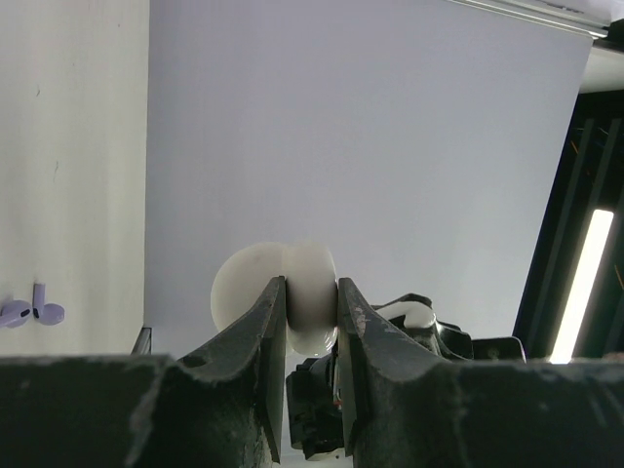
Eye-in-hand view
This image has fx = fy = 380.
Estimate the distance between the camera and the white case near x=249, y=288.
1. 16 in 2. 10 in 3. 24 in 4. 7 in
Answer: 4.
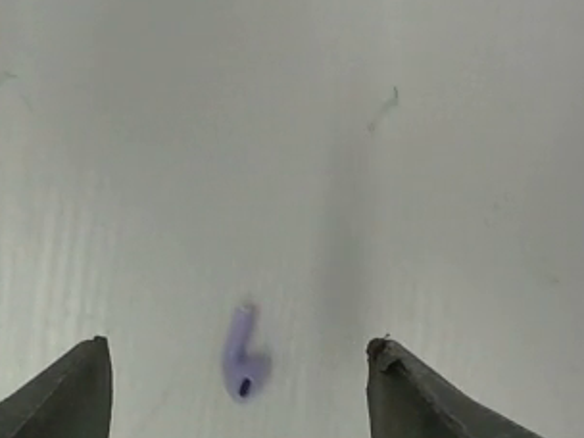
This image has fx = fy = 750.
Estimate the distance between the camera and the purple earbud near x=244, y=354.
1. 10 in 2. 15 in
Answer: 1.
